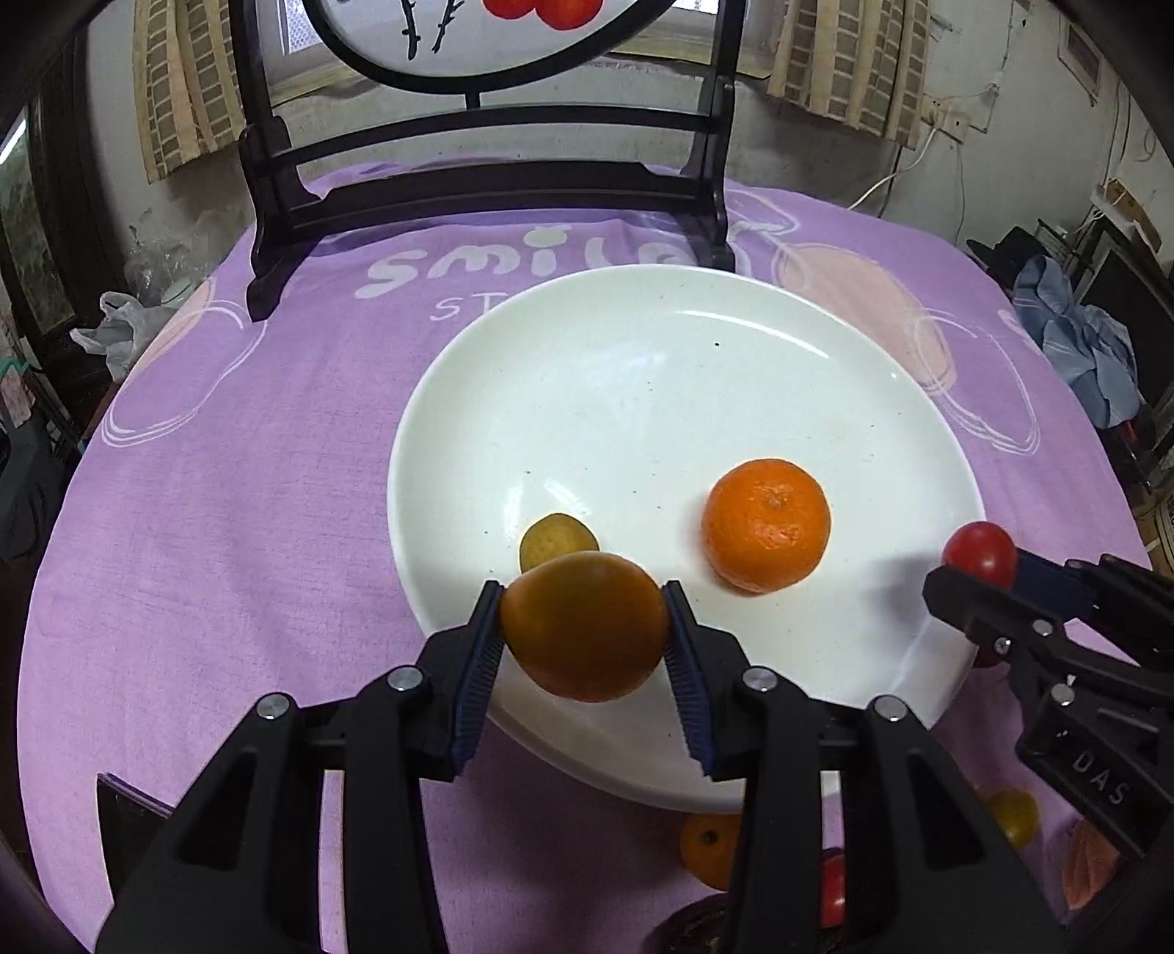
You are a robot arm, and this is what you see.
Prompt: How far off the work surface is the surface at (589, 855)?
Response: Relative to the work surface, the height of the surface at (589, 855) is 0.0 cm.

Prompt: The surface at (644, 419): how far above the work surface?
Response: The surface at (644, 419) is 0.0 cm above the work surface.

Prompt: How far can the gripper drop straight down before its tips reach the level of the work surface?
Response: The tool tip's height over the work surface is 2.5 cm.

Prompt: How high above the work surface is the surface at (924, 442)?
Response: The surface at (924, 442) is 1.7 cm above the work surface.

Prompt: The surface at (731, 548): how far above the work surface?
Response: The surface at (731, 548) is 2.5 cm above the work surface.

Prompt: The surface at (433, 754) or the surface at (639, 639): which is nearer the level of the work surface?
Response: The one that's lower is the surface at (639, 639).

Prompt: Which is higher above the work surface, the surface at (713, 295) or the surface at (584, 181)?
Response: Of the surface at (713, 295) and the surface at (584, 181), the surface at (584, 181) is higher.

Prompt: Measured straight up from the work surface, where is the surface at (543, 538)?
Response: The surface at (543, 538) is 2.5 cm above the work surface.

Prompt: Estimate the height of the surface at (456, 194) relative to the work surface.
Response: Measured up from the work surface, the surface at (456, 194) is at 2.9 cm.

